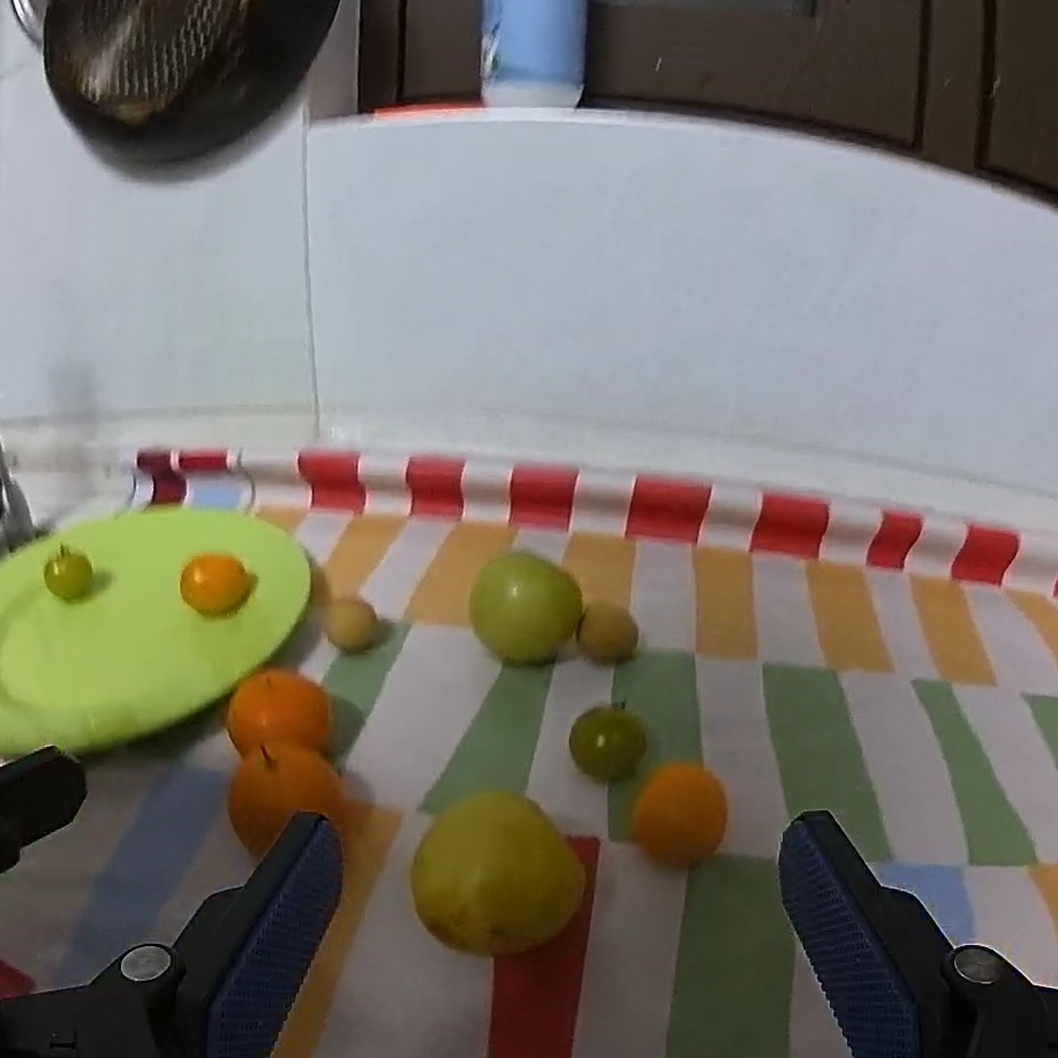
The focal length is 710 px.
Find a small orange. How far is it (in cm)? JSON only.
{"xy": [681, 811], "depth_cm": 21.9}
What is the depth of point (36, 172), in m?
0.32
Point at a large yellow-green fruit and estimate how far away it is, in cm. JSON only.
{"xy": [496, 879], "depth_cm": 17.7}
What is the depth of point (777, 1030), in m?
0.18
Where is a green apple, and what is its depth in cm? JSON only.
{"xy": [528, 604], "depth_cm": 29.5}
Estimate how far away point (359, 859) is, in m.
0.22
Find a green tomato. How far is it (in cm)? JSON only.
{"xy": [605, 739], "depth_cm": 25.1}
